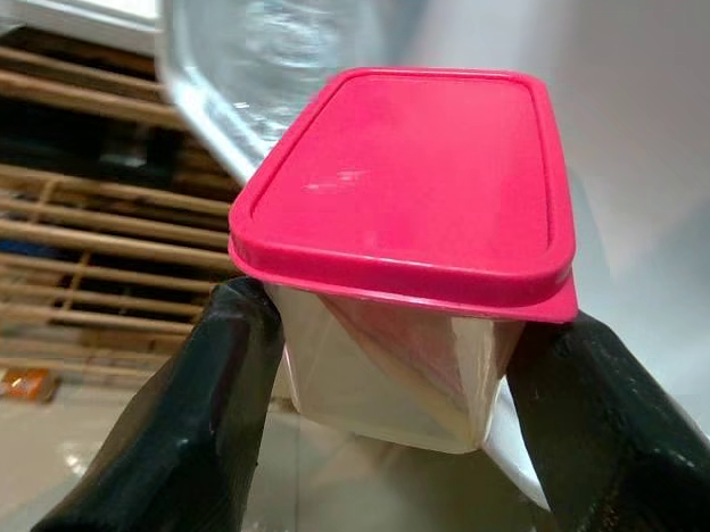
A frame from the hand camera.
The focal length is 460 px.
Depth-wise, the spot at pixel column 55, row 360 or the spot at pixel column 126, row 198: which comes first? Closer: the spot at pixel column 126, row 198
The spot at pixel column 379, row 390 — depth? Roughly is fine. Around 4 inches.
For this image, determine the depth of the spot at pixel column 298, row 315. Roughly is fine. Maybe 4 inches.
Camera distance of the spot at pixel column 427, row 150? Roughly is fine. Somewhere near 4 inches.
Which of the spot at pixel column 394, row 105 and the spot at pixel column 388, row 493 is at the front, depth-wise? The spot at pixel column 394, row 105, I think.
